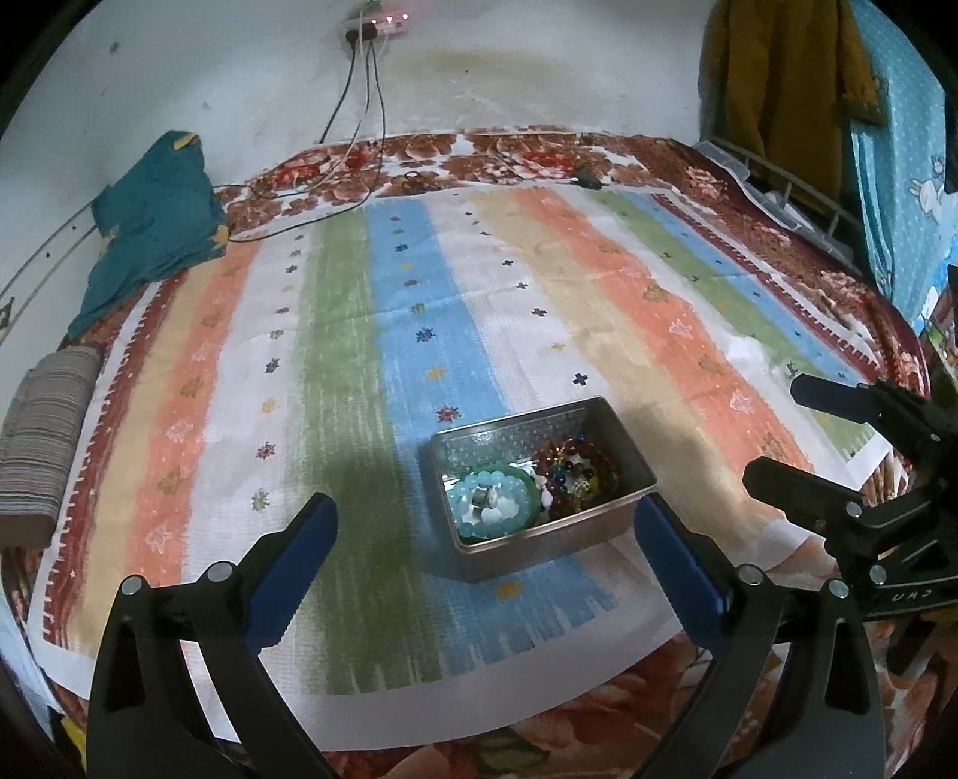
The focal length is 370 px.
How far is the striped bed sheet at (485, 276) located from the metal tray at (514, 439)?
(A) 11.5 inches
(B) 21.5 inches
(A)
